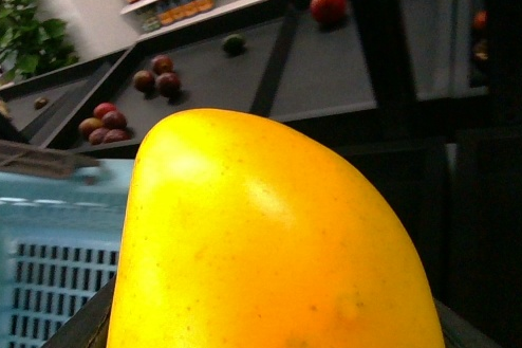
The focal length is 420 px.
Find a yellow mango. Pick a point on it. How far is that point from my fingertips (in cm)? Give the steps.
Where the fingertips would meet: pixel (244, 285), depth ~ 10.0 cm
Yellow mango: pixel (275, 281), depth ~ 6.3 cm
Forward = object depth - fingertip depth = 6.3 - 10.0 = -3.7 cm
Right of the fingertips ~ 0.2 cm
Down from the fingertips ~ -0.9 cm
Total distance = sqrt(forward**2 + right**2 + down**2) = sqrt((-3.7)**2 + 0.2**2 + (-0.9)**2) = 3.8 cm
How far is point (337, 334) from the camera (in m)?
0.061
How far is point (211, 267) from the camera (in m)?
0.065
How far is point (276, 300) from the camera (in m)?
0.062
